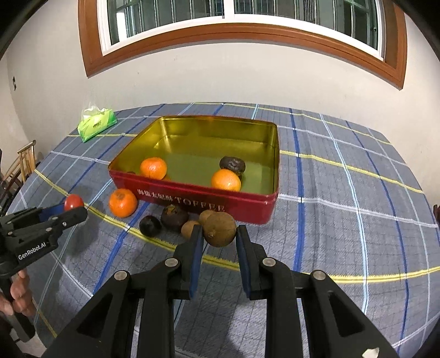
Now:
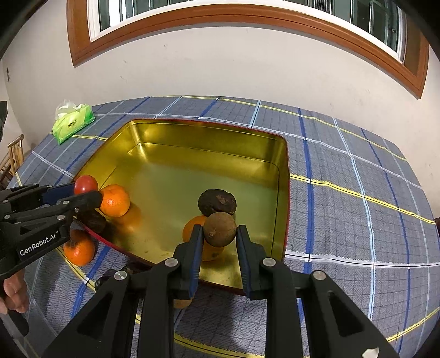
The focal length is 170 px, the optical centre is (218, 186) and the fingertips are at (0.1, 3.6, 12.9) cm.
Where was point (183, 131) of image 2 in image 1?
[200, 124]
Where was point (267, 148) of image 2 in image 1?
[264, 133]
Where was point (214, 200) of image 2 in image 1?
[228, 163]
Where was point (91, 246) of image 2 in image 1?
[136, 199]
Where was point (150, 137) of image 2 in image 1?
[174, 130]
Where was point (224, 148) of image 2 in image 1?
[231, 135]
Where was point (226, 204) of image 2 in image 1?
[237, 167]
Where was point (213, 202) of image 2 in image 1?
[228, 162]
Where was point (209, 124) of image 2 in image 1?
[219, 117]
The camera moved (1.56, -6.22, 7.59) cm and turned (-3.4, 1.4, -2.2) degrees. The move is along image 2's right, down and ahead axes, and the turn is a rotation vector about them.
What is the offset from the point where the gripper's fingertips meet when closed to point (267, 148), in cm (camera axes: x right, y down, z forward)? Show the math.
Same point in image 1: (264, 133)
Lens distortion: too large to triangulate
Estimated depth ≈ 21.1 cm
Right of the camera ≈ 6.4 cm
Down from the camera ≈ -5.0 cm
From the fingertips = (right, down, depth) - fingertips = (6.4, -5.0, 21.1) - (0.1, 3.6, 12.9) = (6.3, -8.6, 8.2) cm
Between the fingers? no
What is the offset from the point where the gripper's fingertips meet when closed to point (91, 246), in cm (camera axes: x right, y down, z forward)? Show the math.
Same point in image 1: (136, 199)
Lens distortion: too large to triangulate
Estimated depth ≈ 13.6 cm
Right of the camera ≈ -13.6 cm
Down from the camera ≈ 6.4 cm
From the fingertips = (right, down, depth) - fingertips = (-13.6, 6.4, 13.6) - (0.1, 3.6, 12.9) = (-13.7, 2.8, 0.7) cm
Between the fingers? no
